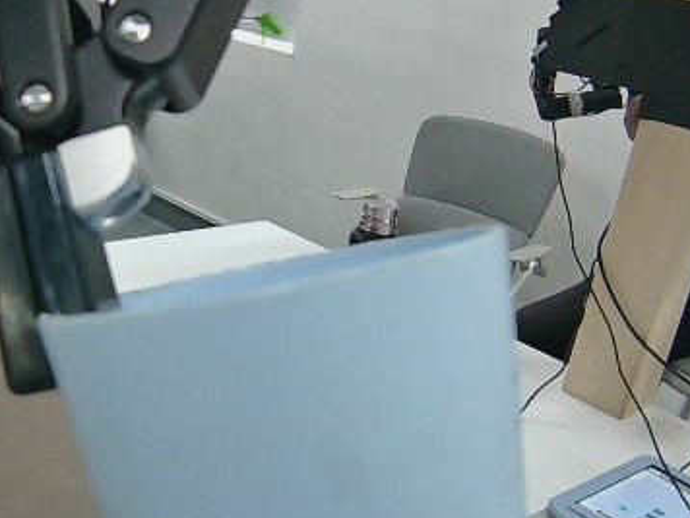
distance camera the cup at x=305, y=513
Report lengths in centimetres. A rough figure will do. Maybe 18 centimetres.
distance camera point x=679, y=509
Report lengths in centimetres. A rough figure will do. Maybe 102 centimetres.
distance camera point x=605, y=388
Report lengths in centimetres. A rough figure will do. Maybe 127 centimetres.
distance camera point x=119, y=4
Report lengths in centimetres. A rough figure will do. Maybe 18 centimetres.
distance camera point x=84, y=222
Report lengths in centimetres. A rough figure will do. Maybe 18 centimetres.
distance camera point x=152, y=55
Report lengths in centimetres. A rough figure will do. Maybe 18 centimetres.
